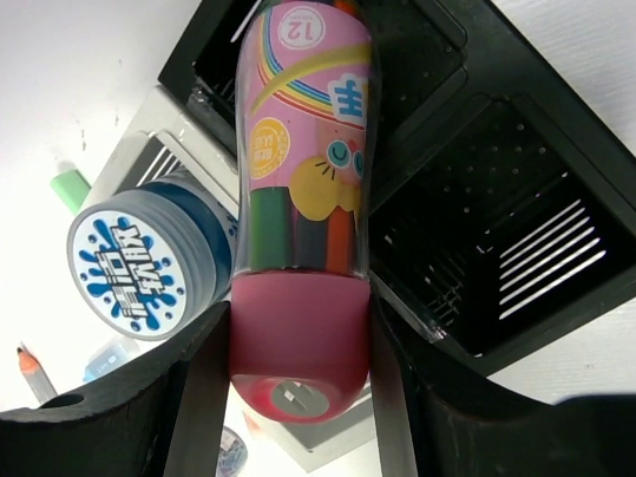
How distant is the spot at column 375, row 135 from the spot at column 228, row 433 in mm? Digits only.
398
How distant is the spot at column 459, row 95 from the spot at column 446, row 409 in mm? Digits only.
120
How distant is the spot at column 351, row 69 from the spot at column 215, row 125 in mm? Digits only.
70
